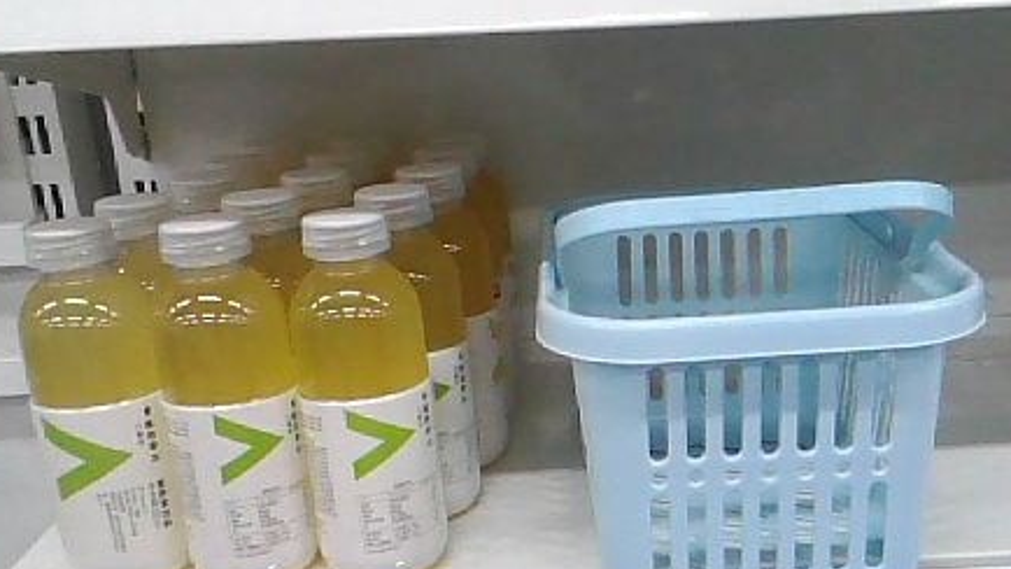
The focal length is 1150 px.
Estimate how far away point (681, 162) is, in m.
0.85
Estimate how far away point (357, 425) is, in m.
0.54
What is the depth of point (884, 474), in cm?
51.7
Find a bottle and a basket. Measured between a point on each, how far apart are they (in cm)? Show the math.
Bottle: pixel (87, 318), depth: about 54.5 cm
Basket: pixel (755, 336), depth: about 47.2 cm
Difference across the image: about 30.6 cm
Depth difference = 54.5 - 47.2 = 7.3 cm
Straight-line distance = sqrt(difference across the image^2 + depth difference^2) = sqrt(30.6^2 + 7.3^2) = 31.5 cm
